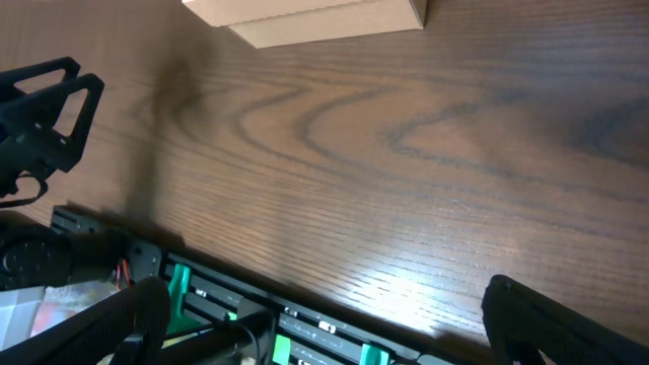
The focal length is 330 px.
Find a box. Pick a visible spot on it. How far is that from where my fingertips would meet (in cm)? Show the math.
Where the fingertips would meet: pixel (320, 301), depth ≈ 9.5 cm
Box: pixel (274, 23), depth ≈ 30.9 cm
Forward = object depth - fingertip depth = 30.9 - 9.5 = 21.4 cm
Right of the fingertips ≈ -4.4 cm
Down from the fingertips ≈ -18.3 cm
Straight-line distance = √(forward² + right² + down²) = √(21.4² + (-4.4)² + (-18.3)²) = 28.5 cm
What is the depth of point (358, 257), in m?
0.298
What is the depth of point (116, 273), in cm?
41.1
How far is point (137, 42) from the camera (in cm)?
50.2
